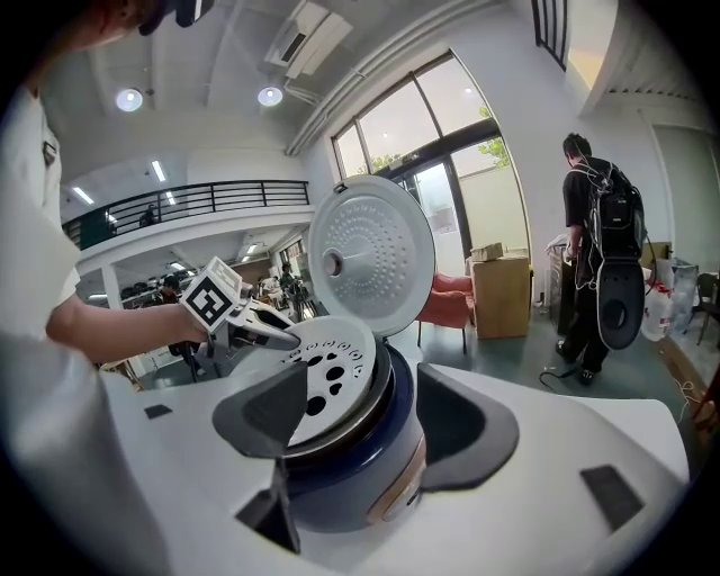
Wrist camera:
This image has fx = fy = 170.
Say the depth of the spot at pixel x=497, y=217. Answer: Approx. 6.7 feet
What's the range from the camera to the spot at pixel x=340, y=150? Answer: Approx. 12.4 feet
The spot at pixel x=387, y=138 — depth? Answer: Approx. 9.4 feet
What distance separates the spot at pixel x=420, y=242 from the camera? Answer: Approx. 0.7 feet
